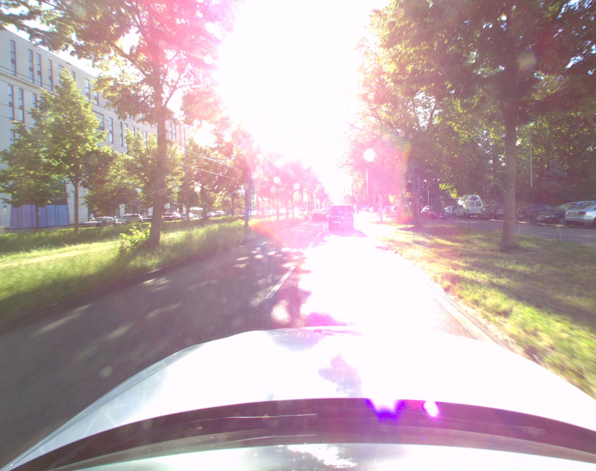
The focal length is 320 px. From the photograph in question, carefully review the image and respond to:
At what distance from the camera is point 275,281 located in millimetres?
6846

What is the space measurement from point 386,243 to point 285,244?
14.3 ft

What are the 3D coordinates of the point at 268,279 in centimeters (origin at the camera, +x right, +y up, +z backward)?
(-58, -92, -710)

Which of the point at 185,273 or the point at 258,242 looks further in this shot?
the point at 258,242

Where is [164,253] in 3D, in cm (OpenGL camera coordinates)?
(-375, -46, -968)

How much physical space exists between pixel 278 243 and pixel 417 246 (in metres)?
6.11

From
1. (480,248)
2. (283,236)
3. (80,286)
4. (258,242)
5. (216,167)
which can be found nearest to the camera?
(80,286)

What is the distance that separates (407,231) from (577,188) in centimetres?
2261

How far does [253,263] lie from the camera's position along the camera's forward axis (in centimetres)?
932

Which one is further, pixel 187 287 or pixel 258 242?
pixel 258 242

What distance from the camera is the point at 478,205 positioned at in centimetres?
3366

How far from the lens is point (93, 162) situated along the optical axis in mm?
23068

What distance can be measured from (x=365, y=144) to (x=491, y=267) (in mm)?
29259

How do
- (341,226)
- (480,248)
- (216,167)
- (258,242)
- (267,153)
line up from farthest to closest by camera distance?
(216,167) > (267,153) > (341,226) > (258,242) > (480,248)

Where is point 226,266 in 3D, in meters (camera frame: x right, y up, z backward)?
(-1.86, -0.80, -8.89)

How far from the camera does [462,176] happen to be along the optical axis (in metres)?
40.0

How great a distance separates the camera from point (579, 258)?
6.90 meters

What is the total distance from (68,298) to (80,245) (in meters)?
12.6

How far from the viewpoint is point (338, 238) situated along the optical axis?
16.2 meters

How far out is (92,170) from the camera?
22.4 metres

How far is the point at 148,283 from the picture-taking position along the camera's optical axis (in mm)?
7291

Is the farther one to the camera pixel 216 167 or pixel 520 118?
pixel 216 167

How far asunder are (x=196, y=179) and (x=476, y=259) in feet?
120
